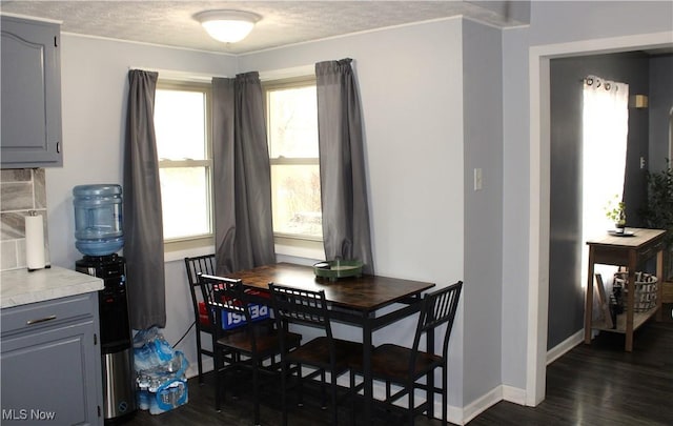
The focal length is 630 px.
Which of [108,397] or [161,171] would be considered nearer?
[108,397]

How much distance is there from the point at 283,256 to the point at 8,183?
1.85m

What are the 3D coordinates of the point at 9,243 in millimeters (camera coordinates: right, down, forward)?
(-1822, 170, 3514)

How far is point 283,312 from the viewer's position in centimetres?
349

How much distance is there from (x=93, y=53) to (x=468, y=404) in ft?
10.1

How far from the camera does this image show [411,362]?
10.5 feet

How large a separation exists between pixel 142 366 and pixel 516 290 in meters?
2.39

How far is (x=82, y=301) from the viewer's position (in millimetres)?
3229

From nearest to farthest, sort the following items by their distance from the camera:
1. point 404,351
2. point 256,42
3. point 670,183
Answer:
point 404,351 < point 256,42 < point 670,183

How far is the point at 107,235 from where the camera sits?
3748 millimetres

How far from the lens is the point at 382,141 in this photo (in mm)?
3861

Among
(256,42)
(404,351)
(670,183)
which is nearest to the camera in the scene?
(404,351)

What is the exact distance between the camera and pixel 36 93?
3322 millimetres

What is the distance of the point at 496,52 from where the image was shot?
12.4ft

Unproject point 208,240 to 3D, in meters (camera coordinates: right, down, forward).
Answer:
(-0.93, 0.20, 4.60)

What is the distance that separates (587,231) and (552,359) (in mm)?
1108

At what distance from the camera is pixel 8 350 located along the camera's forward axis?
9.70 feet

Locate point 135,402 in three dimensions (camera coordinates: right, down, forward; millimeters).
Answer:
(-1214, 1141, 3797)

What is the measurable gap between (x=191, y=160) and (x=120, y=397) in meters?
1.66

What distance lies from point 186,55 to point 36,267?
175 cm

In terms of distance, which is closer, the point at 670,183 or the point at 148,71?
the point at 148,71

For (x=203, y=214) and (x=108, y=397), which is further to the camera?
(x=203, y=214)

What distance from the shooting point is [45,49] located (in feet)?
11.0
